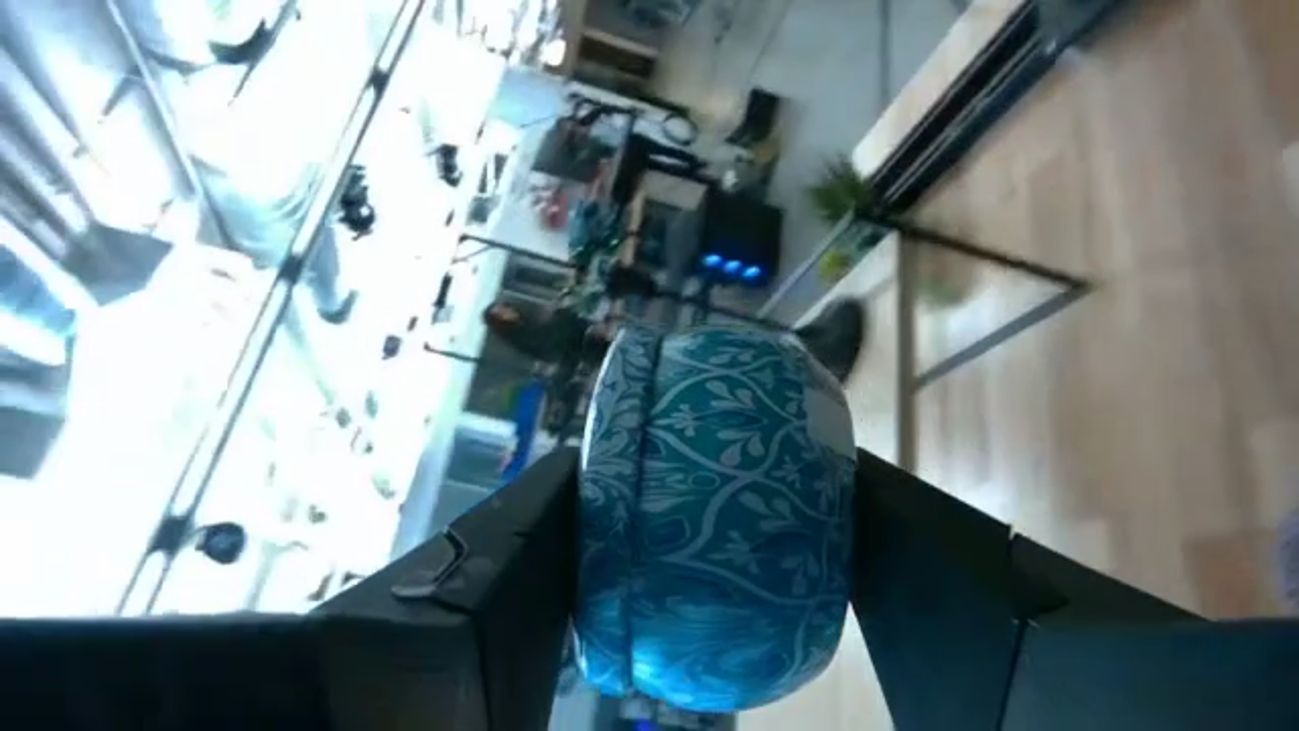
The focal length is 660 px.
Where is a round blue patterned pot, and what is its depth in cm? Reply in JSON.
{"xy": [715, 518], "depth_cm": 8.4}
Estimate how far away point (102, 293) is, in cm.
308.6
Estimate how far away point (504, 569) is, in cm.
6.6
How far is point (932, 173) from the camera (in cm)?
70.2
